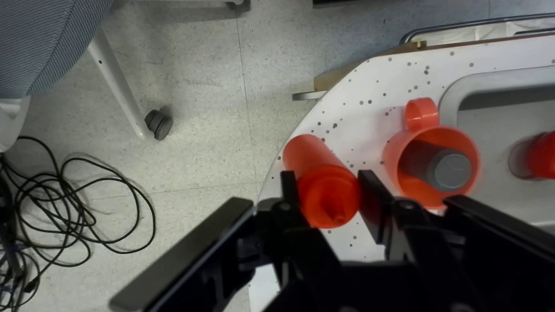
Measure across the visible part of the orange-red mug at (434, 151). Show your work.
Actual size ≈ 5.3 cm
Opposite edges: (397, 189), (457, 129)
Size in the image = √((457 − 397)² + (189 − 129)²) = 85 px
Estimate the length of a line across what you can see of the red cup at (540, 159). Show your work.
Actual size ≈ 4.1 cm
Opposite edges: (540, 135), (540, 177)
Size in the image = 177 − 135 = 42 px
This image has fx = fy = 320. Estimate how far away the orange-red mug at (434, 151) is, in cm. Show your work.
Distance from the camera = focal length × actual size ÷ size in the image = 320 × 5.3 ÷ 85 = 20.0 cm
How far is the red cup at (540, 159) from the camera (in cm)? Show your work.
Distance from the camera = focal length × actual size ÷ size in the image = 320 × 4.1 ÷ 42 = 31.2 cm
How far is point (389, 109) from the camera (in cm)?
24.2
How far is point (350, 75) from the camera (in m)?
0.24
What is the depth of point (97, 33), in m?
0.63
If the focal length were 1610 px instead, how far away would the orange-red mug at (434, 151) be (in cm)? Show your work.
Distance from the camera = focal length × actual size ÷ size in the image = 1610 × 5.3 ÷ 85 = 100.4 cm
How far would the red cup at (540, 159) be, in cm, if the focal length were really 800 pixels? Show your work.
Distance from the camera = focal length × actual size ÷ size in the image = 800 × 4.1 ÷ 42 = 78.1 cm
